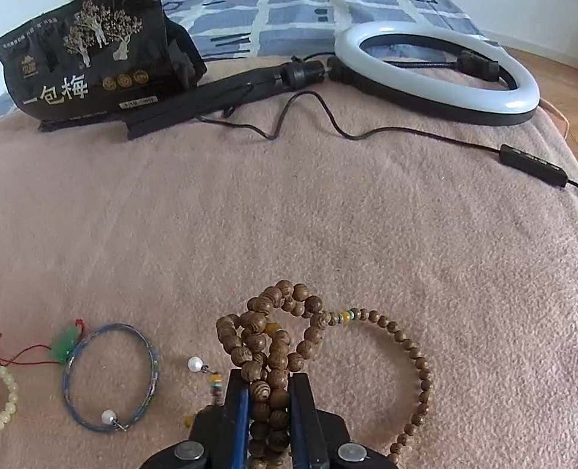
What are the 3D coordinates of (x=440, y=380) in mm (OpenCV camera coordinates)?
(84, 77, 177)

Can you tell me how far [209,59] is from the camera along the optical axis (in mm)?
477

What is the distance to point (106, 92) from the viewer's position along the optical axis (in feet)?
1.111

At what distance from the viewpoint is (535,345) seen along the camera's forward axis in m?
0.182

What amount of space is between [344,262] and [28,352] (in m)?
0.230

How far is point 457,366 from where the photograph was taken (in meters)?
0.181

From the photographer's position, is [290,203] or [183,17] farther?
[183,17]

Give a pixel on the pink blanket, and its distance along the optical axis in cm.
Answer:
(379,241), 23.9 cm

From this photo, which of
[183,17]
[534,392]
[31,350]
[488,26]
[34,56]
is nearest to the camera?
[534,392]

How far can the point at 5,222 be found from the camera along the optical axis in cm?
29.4

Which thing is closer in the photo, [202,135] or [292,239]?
[292,239]

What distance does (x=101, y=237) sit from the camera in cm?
26.3

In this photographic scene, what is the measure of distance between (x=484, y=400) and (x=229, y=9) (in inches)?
30.16

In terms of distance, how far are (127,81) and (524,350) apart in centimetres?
40.8

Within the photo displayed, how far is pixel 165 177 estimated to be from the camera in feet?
0.983

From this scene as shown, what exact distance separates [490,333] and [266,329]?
5.90 inches

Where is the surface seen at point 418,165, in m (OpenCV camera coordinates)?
(0.106, -0.059, 0.286)

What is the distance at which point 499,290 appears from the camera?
208mm
